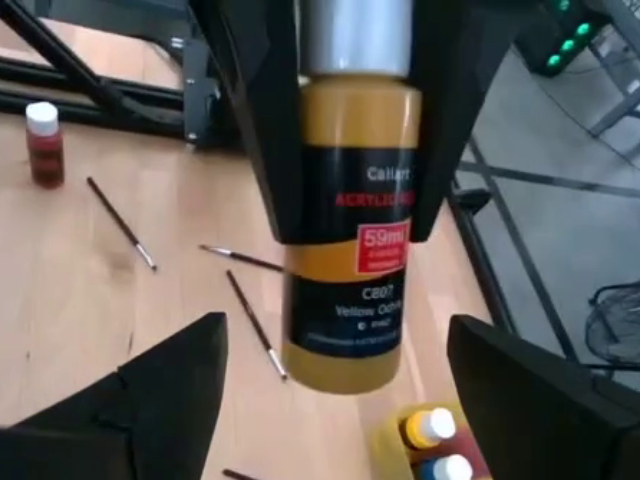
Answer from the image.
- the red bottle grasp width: 1.3 inches
